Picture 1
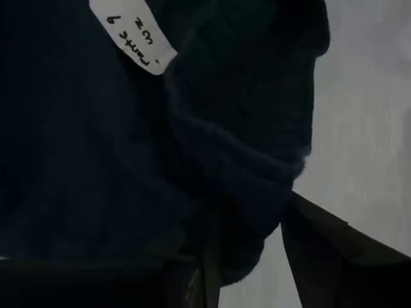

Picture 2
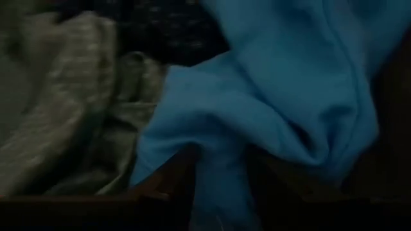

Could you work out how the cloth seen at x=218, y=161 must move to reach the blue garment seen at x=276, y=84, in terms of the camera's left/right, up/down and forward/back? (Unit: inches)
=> 1.0 inches to the right, 1.4 inches up, 0.4 inches back
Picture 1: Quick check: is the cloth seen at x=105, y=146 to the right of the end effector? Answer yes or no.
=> No
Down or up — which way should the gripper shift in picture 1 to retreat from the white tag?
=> Down
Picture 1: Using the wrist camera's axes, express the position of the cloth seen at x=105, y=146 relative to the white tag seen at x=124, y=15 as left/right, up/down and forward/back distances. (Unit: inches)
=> 0.3 inches to the left, 3.0 inches down, 0.2 inches back
